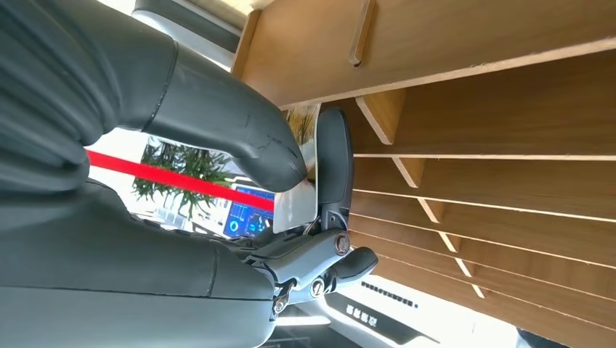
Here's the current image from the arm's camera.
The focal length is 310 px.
nearest to cam (the point at (387, 270)|the point at (228, 52)): the point at (228, 52)
the point at (419, 285) compared to the point at (540, 319), nearer: the point at (540, 319)
Euclidean distance the point at (540, 319) to the point at (210, 52): 25.9 centimeters
the point at (174, 25) z distance from camera: 19.0 centimeters
